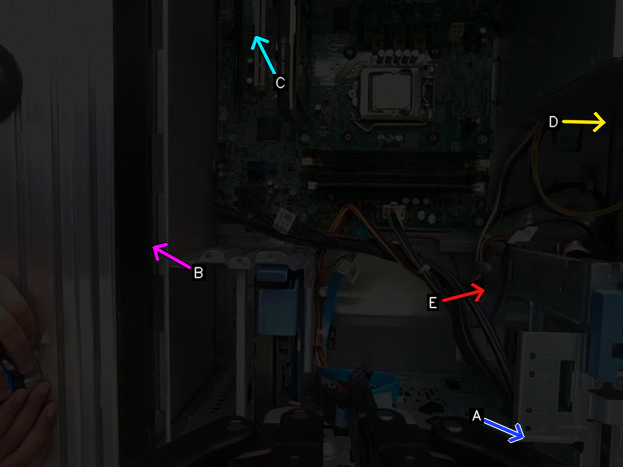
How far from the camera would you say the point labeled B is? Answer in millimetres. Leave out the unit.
206
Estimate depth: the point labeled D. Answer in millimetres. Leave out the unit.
326
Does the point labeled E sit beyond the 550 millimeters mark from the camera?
no
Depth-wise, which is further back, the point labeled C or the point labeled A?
point labeled C
